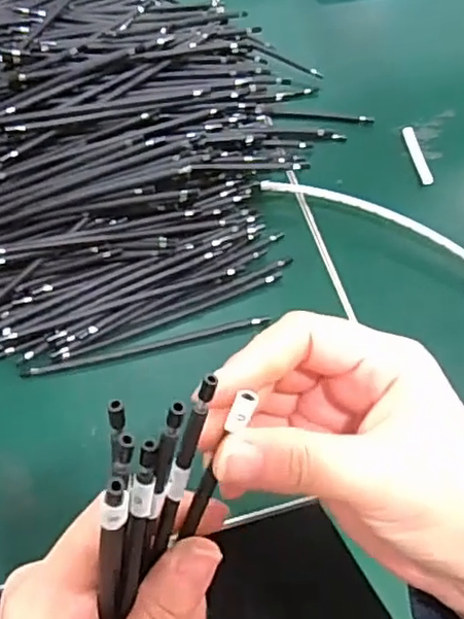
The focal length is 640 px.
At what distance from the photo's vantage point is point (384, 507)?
0.213m

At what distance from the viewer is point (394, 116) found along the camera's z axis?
0.522 metres

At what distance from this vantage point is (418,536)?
0.215 meters

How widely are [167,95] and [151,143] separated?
0.124ft

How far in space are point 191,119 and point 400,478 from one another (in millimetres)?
280

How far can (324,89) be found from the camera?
0.534 metres

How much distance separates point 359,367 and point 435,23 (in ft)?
1.587

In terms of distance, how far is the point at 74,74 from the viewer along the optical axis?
1.351 feet

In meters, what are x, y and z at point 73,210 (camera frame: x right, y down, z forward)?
(-0.103, -0.064, 0.406)

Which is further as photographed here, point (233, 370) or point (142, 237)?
point (142, 237)

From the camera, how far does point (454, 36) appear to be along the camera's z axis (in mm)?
580

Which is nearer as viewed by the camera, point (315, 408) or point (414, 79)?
point (315, 408)

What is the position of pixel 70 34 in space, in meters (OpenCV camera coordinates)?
(-0.118, -0.200, 0.445)

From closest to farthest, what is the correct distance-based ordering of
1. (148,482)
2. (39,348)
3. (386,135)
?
(148,482)
(39,348)
(386,135)

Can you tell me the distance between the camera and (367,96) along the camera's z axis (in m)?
0.532

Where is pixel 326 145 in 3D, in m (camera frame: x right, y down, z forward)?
(0.076, -0.131, 0.505)

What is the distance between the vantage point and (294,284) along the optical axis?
44.6cm

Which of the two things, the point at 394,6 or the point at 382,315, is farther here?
the point at 394,6

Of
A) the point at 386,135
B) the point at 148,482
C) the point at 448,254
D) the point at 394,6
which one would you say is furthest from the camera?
the point at 394,6

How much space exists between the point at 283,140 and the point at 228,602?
1.240 ft

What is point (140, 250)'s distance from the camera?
0.412 metres

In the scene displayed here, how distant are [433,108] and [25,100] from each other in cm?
33.1

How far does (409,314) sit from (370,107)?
19.2 cm
